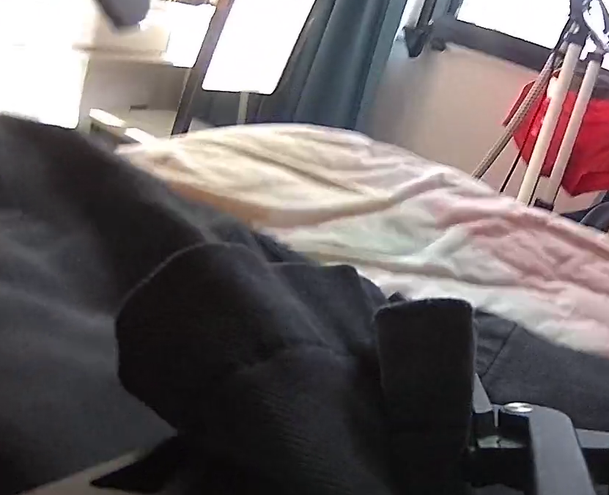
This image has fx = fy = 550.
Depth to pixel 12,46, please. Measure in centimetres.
99.2
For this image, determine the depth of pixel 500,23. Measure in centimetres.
168.8
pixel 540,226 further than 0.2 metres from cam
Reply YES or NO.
YES
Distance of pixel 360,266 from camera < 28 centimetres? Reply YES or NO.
NO
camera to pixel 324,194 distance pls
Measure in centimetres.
47.7
